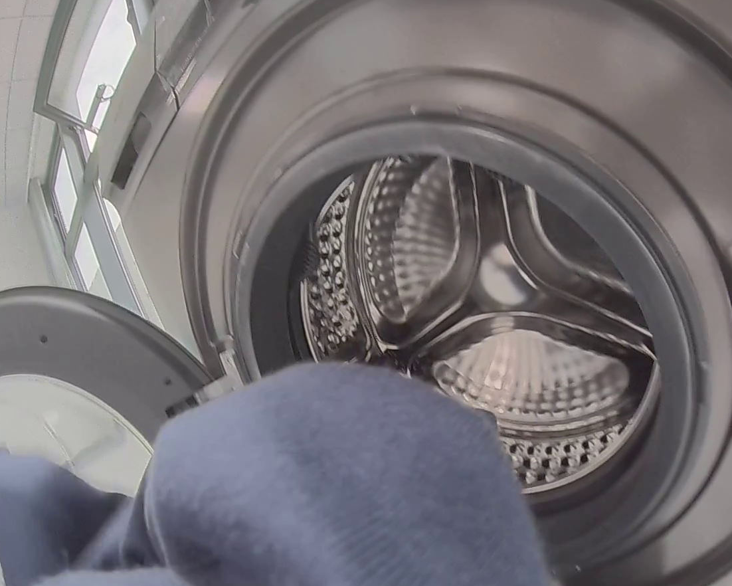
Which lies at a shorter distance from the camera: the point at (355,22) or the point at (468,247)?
The point at (355,22).
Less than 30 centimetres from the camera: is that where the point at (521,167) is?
Yes.
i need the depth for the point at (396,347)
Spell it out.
Fifty-six centimetres.
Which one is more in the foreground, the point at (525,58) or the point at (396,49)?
The point at (525,58).
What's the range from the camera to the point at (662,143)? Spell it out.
Ten centimetres.
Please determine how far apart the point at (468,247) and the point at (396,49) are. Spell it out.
Thirty-two centimetres.
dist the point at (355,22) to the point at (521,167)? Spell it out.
Eleven centimetres.
